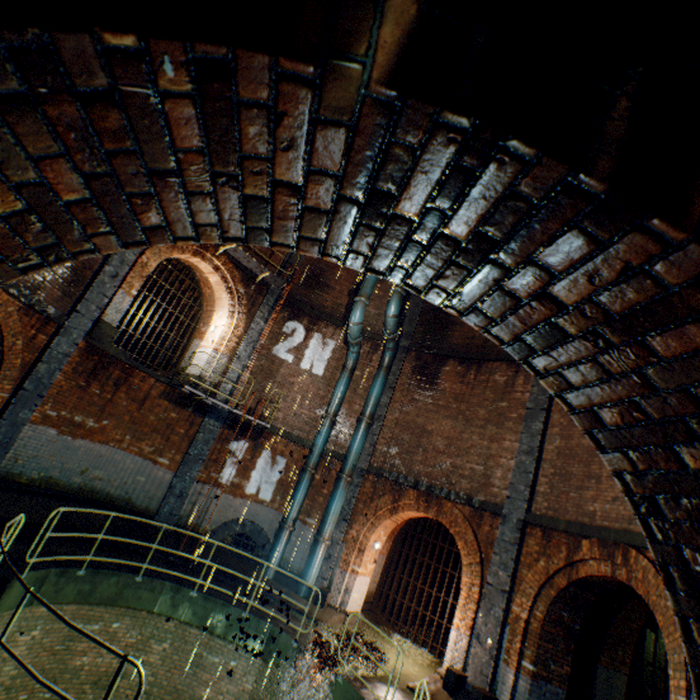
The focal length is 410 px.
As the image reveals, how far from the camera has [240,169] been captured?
1.07 m

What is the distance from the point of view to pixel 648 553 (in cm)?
801

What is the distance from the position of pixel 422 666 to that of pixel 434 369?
378 inches

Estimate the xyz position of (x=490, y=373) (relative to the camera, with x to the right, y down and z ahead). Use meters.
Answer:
(4.85, 0.83, 14.43)

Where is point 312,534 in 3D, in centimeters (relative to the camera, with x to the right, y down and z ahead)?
(-133, 639, 1399)

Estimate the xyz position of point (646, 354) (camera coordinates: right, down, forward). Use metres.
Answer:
(0.77, 0.01, 1.10)

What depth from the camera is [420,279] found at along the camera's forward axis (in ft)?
4.53

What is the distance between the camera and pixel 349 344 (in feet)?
51.8

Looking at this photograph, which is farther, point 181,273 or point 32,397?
point 181,273

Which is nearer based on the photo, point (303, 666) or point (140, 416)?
point (303, 666)

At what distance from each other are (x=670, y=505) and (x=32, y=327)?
12.1m

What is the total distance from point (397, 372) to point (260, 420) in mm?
5516

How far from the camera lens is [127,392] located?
12353 millimetres

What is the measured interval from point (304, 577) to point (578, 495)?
8455 millimetres

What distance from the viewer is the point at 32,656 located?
8128 millimetres

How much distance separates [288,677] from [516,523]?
6.92m

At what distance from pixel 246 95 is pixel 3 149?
0.58 m

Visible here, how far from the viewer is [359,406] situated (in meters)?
15.6

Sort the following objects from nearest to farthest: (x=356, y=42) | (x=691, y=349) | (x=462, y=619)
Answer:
1. (x=356, y=42)
2. (x=691, y=349)
3. (x=462, y=619)

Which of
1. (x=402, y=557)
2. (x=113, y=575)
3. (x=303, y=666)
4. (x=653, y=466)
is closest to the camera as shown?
(x=653, y=466)

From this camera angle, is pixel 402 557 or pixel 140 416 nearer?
pixel 140 416

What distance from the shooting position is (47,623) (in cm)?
830

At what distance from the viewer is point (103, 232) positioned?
4.11ft
